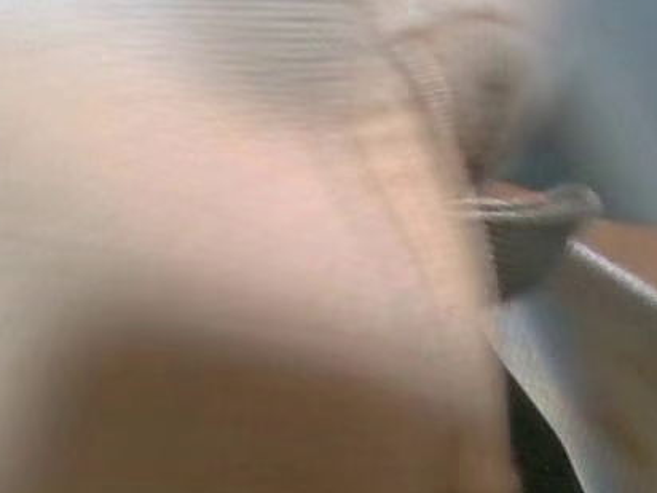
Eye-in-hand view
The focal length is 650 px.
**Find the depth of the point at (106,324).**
Depth: 5.5cm.

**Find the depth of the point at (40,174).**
Depth: 6.2cm.

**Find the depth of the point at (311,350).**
Depth: 6.1cm.

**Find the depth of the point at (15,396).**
Depth: 5.1cm.

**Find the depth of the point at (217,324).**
Depth: 5.6cm.

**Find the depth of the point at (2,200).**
Depth: 6.0cm.

